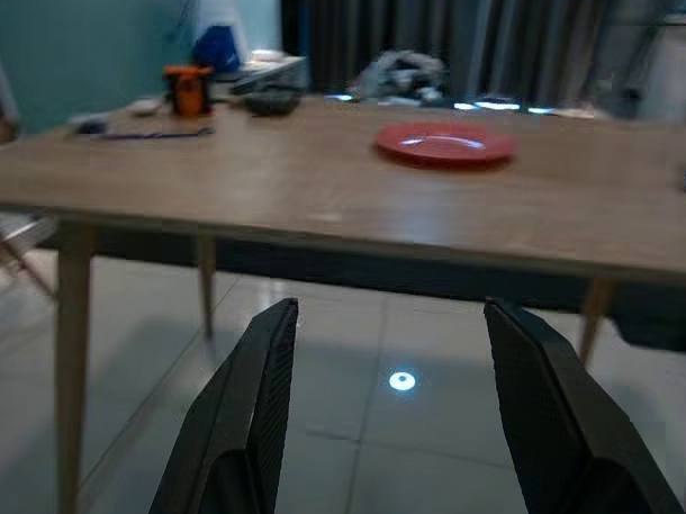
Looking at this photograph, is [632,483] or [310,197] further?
[310,197]

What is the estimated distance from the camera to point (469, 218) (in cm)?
45.0

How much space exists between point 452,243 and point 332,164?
0.749 feet

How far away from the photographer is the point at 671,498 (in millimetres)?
61

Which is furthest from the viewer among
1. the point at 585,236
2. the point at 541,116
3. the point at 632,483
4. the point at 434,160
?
the point at 541,116

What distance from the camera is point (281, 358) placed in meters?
0.090

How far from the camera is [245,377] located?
78 millimetres

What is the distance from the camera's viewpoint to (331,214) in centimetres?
45.3

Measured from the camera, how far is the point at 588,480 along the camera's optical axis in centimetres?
6.8

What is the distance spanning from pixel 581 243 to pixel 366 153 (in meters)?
0.311

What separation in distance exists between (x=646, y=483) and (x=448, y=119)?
87.2 cm

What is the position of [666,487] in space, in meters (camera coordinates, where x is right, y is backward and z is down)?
(0.045, -0.063, 0.032)

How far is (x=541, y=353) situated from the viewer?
0.082m

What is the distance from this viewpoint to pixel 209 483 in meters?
0.063

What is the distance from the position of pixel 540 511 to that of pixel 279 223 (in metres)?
0.378

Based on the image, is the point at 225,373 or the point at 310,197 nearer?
the point at 225,373

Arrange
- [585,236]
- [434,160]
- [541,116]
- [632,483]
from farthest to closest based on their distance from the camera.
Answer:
[541,116]
[434,160]
[585,236]
[632,483]

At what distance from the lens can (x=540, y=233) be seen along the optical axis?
427mm

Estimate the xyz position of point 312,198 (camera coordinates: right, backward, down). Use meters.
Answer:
(-0.033, -0.484, -0.062)

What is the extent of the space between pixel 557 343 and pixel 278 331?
0.175 ft

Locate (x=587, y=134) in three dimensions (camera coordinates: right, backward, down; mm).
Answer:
(426, -787, -214)

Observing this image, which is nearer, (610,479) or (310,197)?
(610,479)
